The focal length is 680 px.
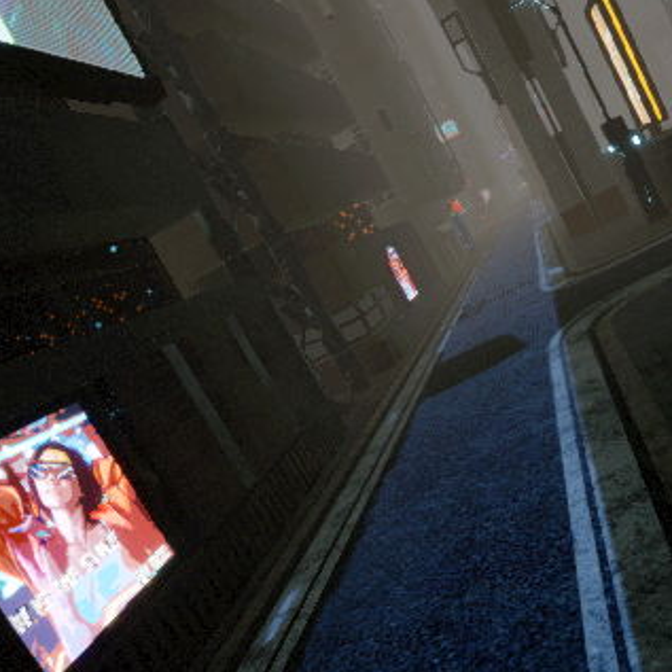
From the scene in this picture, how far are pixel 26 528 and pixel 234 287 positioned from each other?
612 centimetres

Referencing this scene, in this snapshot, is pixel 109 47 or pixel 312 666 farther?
pixel 109 47

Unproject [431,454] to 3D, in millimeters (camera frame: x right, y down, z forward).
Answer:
(1371, 1657, 9389)

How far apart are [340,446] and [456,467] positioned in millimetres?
4370

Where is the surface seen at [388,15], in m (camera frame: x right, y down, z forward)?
(6.48, -36.97, 78.21)

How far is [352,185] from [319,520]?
596 inches

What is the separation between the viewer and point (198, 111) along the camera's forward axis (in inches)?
641

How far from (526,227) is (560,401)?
34597 mm

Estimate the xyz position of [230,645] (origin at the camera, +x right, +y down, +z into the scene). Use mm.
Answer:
(-1025, 3147, 7161)

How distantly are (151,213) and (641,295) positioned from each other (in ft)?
27.2

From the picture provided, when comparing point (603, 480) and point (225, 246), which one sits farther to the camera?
point (225, 246)

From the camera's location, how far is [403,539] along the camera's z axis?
23.7 ft

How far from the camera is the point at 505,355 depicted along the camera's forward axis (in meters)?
12.5

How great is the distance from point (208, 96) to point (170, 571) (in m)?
13.2

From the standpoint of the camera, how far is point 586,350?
1001cm

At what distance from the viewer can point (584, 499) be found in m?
5.80

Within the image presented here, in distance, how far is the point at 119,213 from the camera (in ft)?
34.0

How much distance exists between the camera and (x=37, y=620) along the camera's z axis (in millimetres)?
6097

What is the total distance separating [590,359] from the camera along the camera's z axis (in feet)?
31.2

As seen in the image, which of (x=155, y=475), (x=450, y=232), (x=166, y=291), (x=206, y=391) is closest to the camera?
(x=155, y=475)

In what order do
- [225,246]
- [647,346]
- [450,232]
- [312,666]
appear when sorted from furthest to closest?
[450,232] → [225,246] → [647,346] → [312,666]

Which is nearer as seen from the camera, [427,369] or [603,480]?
[603,480]

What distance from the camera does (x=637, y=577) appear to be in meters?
4.39
